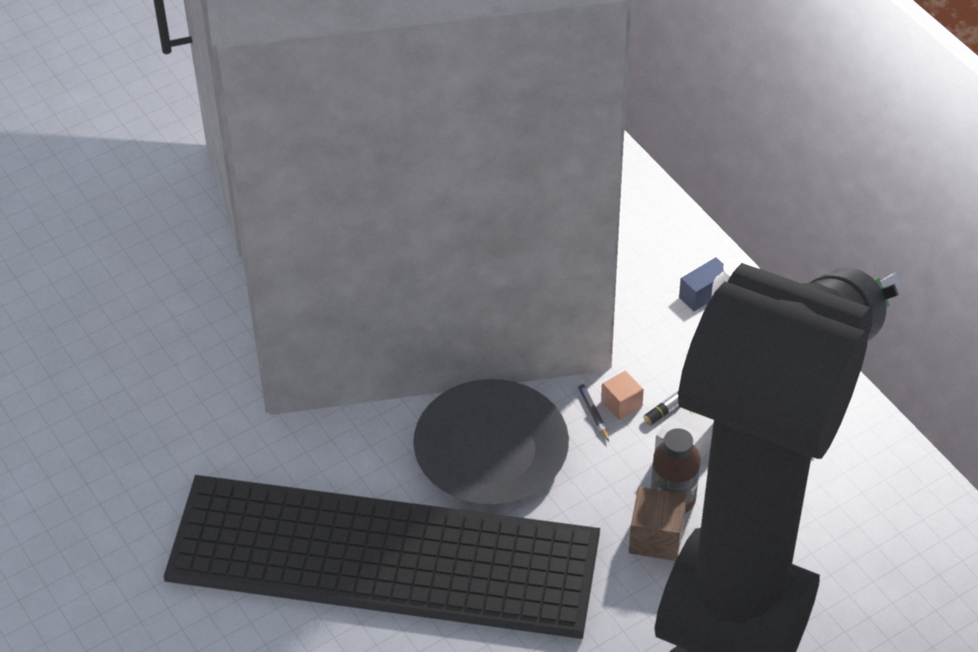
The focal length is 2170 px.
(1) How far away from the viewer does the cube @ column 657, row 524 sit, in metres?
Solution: 2.21m.
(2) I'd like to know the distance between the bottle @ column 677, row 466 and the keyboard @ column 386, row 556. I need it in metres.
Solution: 0.31m.
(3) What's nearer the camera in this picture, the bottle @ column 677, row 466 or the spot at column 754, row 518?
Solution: The spot at column 754, row 518.
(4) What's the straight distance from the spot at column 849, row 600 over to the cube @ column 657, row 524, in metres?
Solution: 0.21m.
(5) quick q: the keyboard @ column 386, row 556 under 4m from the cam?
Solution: Yes.
